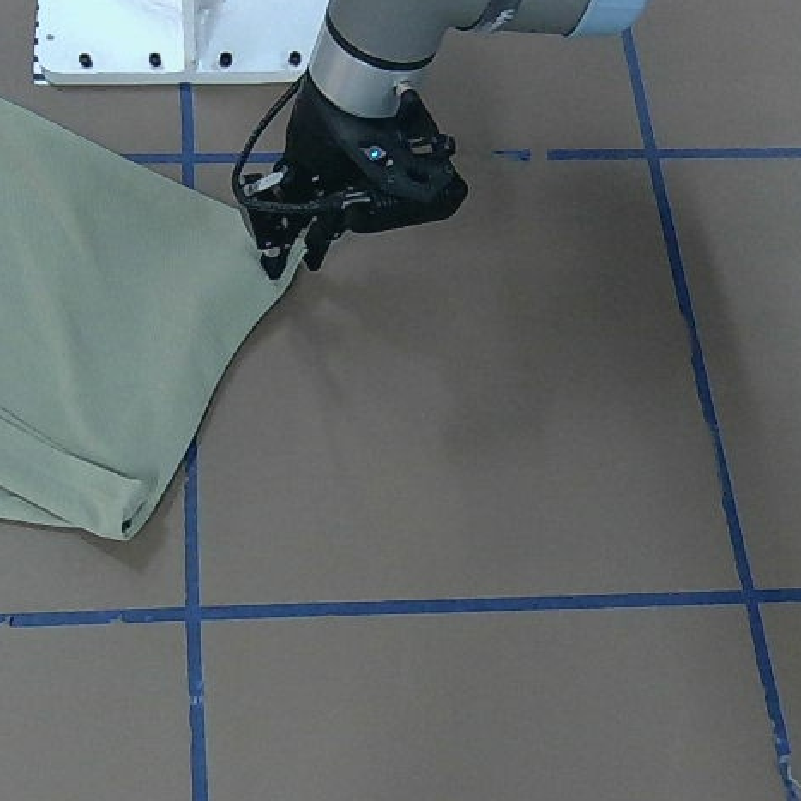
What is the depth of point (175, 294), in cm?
91.8
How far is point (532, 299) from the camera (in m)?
0.959
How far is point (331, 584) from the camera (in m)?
0.847
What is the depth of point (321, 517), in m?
0.873
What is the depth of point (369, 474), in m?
0.884
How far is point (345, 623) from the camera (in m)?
0.839
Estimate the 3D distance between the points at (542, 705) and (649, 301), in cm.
35.3
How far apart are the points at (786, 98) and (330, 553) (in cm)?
60.8
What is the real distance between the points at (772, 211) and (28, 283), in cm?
62.7
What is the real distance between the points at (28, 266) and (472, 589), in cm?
42.4
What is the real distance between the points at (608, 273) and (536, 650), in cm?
32.9
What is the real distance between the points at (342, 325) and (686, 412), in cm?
27.7
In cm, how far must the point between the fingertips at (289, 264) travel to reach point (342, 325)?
6.3
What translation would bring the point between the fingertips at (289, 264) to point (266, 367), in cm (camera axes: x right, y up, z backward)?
-1.8, -8.3, 1.8
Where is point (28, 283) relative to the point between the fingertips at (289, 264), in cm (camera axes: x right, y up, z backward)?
-20.4, -1.7, 1.1
